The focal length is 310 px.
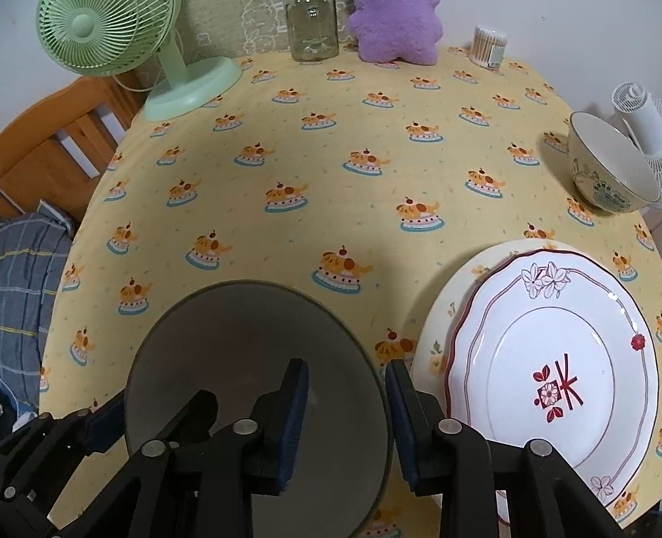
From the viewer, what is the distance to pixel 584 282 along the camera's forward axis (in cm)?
15.6

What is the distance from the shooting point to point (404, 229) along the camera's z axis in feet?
0.781

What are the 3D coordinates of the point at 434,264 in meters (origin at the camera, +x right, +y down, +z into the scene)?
(0.078, -0.004, 0.222)

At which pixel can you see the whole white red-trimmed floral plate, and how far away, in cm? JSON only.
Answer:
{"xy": [552, 373], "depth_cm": 15.1}

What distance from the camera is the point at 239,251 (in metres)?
0.243

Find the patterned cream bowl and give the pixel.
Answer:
(605, 169)

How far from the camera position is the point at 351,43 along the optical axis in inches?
16.63

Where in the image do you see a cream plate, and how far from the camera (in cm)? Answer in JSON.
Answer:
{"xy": [452, 293], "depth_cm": 16.8}

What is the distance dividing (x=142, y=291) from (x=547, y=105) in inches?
22.27

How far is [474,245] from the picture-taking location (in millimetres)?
226

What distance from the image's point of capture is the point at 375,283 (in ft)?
0.718

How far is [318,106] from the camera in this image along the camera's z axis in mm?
329

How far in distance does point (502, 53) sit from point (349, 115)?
314 millimetres

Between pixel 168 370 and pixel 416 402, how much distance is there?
4.61 inches

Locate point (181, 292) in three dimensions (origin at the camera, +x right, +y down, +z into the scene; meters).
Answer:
(-0.123, 0.018, 0.230)

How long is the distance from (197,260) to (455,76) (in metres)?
0.416

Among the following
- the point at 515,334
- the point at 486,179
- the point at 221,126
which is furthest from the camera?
the point at 221,126

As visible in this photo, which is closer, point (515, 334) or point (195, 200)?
point (515, 334)

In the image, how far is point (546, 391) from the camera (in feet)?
0.483

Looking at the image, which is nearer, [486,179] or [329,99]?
[486,179]
